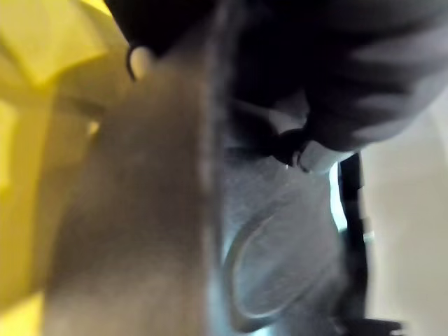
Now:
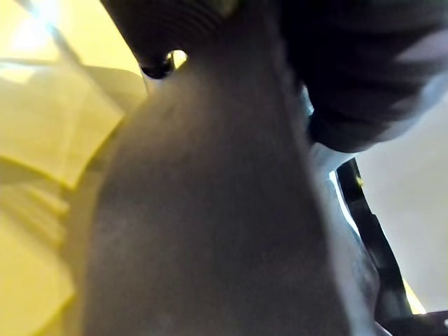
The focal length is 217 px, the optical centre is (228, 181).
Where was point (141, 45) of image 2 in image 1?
on the gripper
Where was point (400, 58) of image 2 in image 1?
on the gripper
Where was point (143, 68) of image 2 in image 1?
on the gripper
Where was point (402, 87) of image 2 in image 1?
on the gripper
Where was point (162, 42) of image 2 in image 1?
on the gripper
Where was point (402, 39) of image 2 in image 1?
on the gripper
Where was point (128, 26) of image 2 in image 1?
on the gripper
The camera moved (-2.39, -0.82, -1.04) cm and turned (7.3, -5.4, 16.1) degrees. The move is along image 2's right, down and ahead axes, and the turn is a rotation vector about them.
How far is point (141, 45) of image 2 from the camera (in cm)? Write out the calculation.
Match in image 1: it moves with the camera, so can't triangulate
Depth ≈ 6.3 cm
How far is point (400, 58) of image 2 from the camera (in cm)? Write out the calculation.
Match in image 1: it moves with the camera, so can't triangulate
Depth ≈ 3.8 cm
